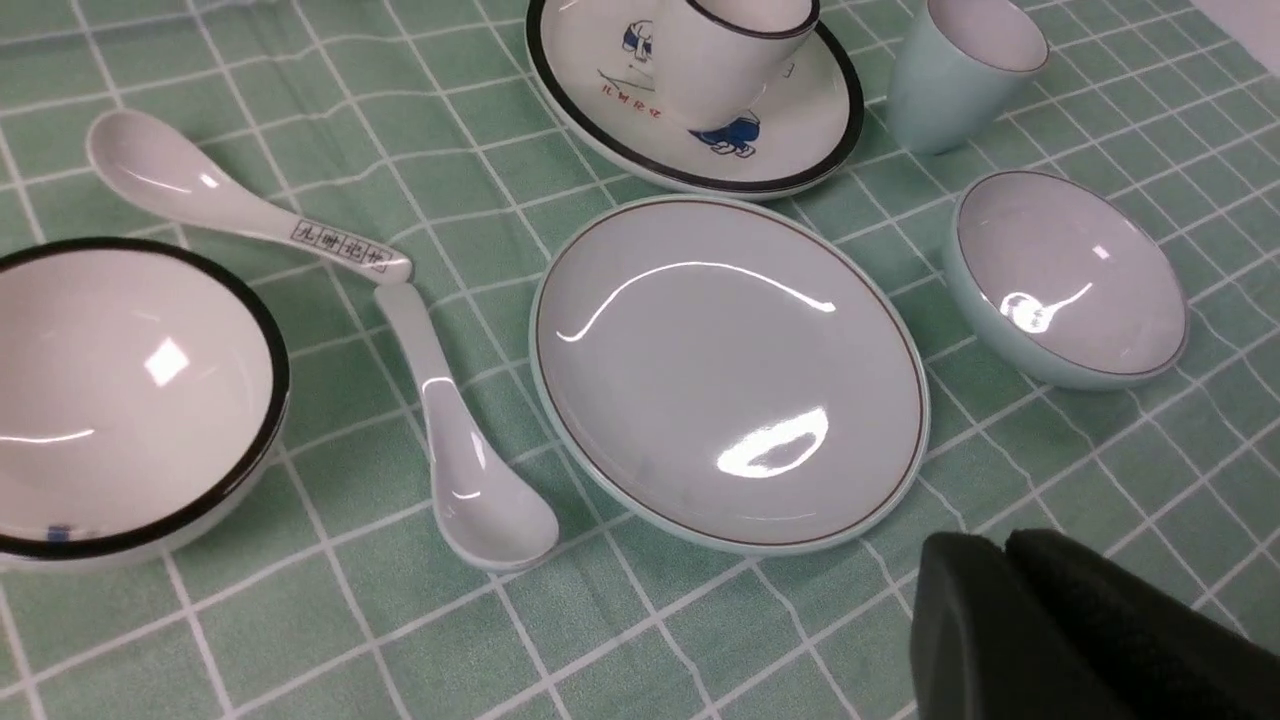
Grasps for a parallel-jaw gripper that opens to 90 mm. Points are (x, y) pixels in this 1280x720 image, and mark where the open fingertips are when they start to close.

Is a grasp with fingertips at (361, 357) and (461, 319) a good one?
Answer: Yes

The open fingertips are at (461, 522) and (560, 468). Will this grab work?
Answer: No

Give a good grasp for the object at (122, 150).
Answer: [[354, 368], [452, 285]]

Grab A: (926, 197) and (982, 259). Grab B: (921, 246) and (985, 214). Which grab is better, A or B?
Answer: A

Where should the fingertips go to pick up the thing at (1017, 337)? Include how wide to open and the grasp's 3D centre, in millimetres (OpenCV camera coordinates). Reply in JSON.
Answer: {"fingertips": [[929, 203], [987, 255]], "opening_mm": 42, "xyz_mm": [169, -76, 486]}

